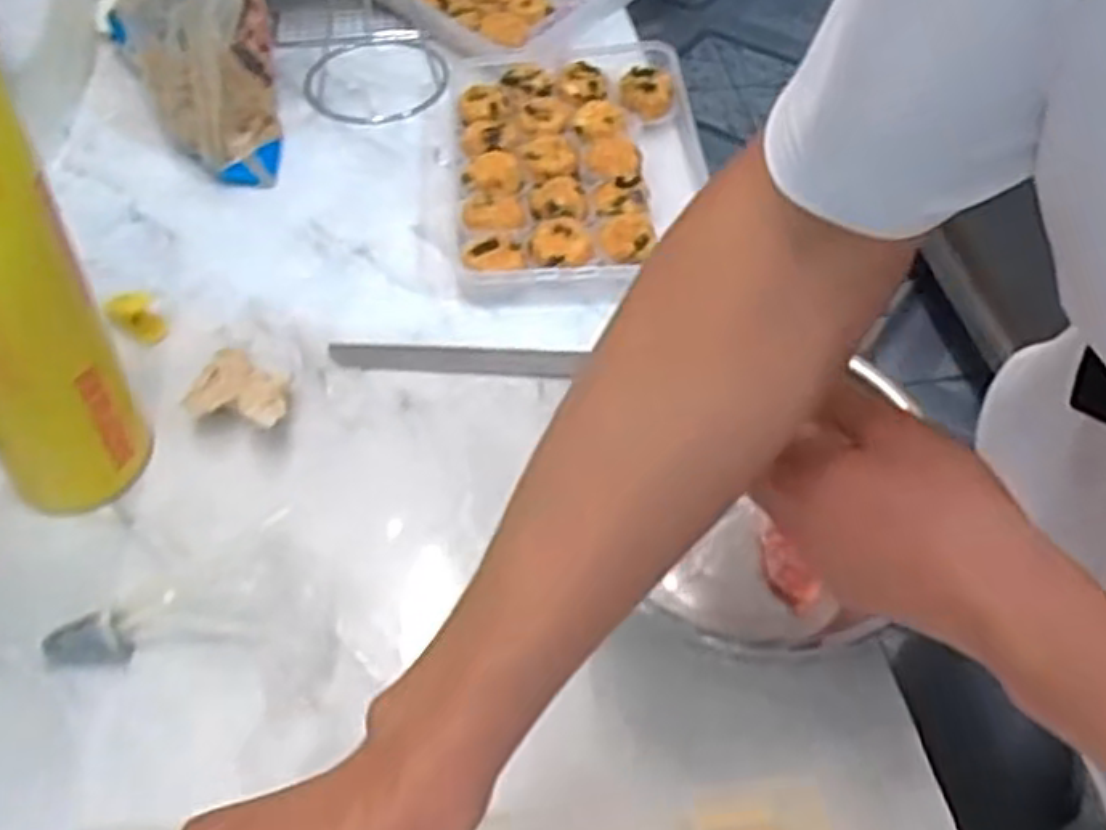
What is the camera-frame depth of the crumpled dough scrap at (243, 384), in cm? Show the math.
Edge pixels: (186, 393), (289, 393)
True span across the line of sight ≈ 7.1 cm
Span in pixels = 289 − 186 = 103 px
Focal length ≈ 1040 px
Depth = focal length × true span / span in pixels = 1040 × 7.1 / 103 = 71.7 cm
